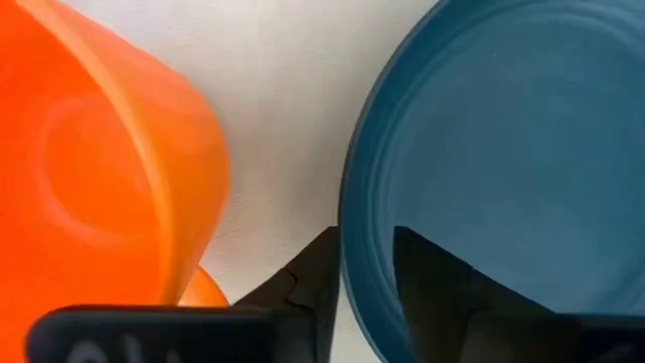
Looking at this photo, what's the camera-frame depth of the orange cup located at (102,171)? 126 millimetres.
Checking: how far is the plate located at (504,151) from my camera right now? 128 millimetres.
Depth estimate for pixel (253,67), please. 131 millimetres.
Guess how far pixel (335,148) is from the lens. 142 millimetres.
